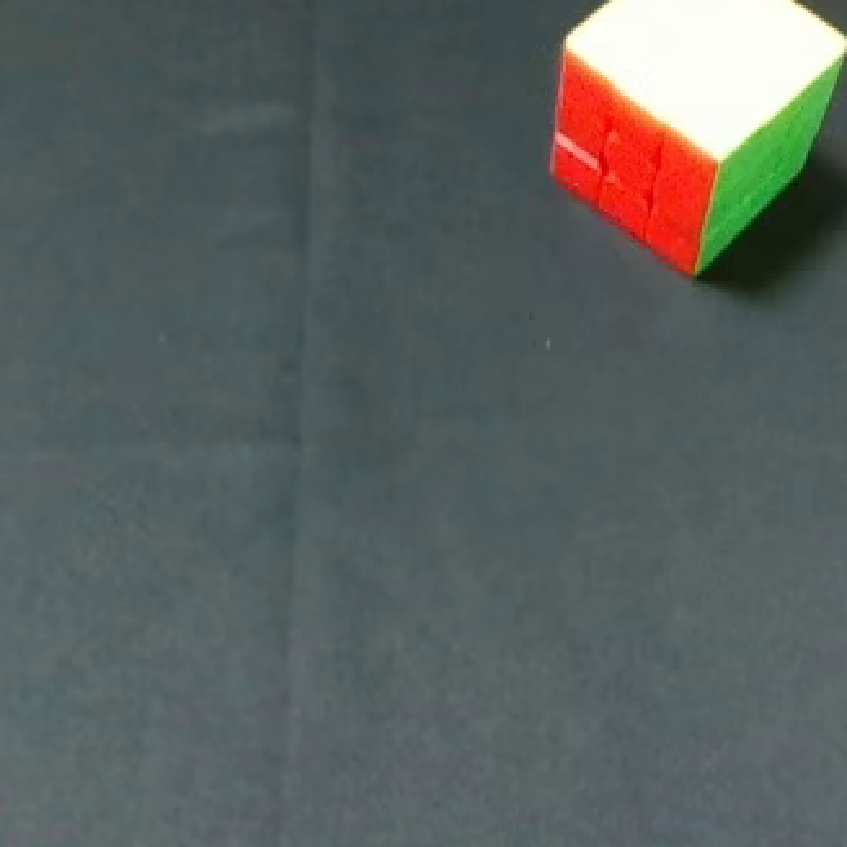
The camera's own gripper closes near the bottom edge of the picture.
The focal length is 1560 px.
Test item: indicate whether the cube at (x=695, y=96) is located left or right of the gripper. Right.
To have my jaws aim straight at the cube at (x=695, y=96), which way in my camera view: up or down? Up.
